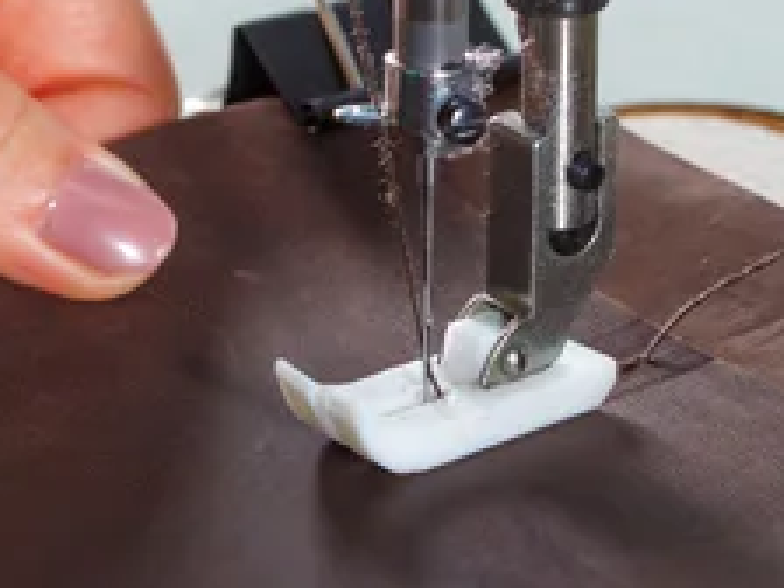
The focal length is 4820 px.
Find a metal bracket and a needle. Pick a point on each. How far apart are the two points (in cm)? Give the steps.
Metal bracket: pixel (533, 253), depth: about 43.6 cm
Needle: pixel (428, 267), depth: about 44.3 cm
Difference in the image plane: about 1.0 cm
Depth difference = 44.3 - 43.6 = 0.7 cm
Total distance = sqrt(difference in the image plane^2 + depth difference^2) = sqrt(1.0^2 + 0.7^2) = 1.2 cm
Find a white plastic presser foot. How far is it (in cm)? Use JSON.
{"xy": [453, 414], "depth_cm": 44.6}
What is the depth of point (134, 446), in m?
0.45
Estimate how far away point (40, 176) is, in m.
0.49
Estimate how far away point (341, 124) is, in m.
0.52
